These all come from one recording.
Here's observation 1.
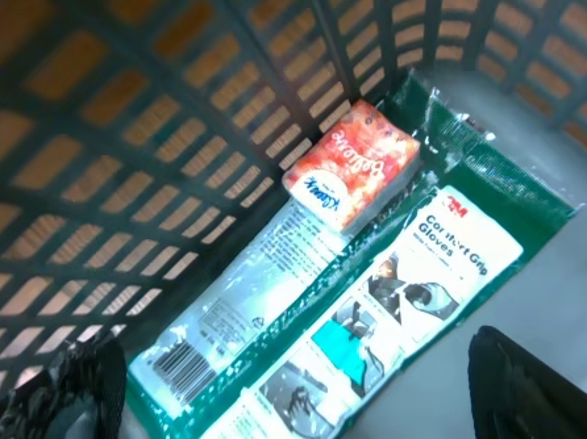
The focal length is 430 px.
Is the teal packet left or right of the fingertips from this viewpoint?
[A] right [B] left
[A] right
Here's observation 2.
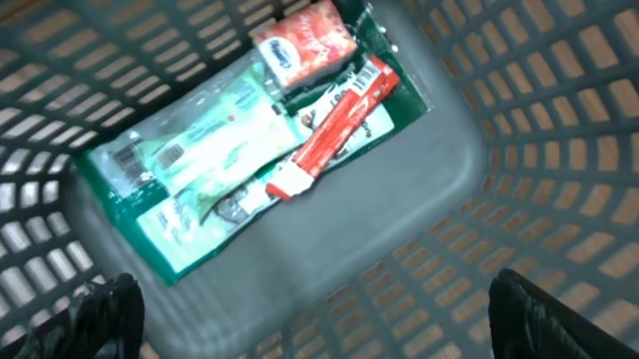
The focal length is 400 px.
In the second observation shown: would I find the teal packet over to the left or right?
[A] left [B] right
[A] left
